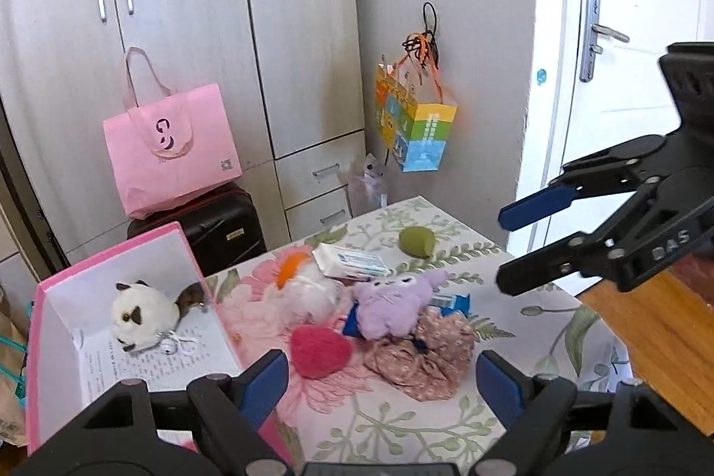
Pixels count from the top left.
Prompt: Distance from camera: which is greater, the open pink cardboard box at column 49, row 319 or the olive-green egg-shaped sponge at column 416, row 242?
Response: The olive-green egg-shaped sponge sits farther back.

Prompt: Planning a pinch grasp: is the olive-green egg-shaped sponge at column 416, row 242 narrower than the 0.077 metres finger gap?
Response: yes

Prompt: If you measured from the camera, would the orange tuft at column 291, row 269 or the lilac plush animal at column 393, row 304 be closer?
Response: Pretty sure it's the lilac plush animal.

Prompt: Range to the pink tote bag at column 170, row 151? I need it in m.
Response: It's about 0.824 metres away.

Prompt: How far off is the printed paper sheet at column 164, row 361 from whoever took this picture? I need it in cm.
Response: It's roughly 39.1 centimetres from the lens.

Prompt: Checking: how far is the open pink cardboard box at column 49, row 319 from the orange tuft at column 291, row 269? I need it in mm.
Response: I get 313 millimetres.

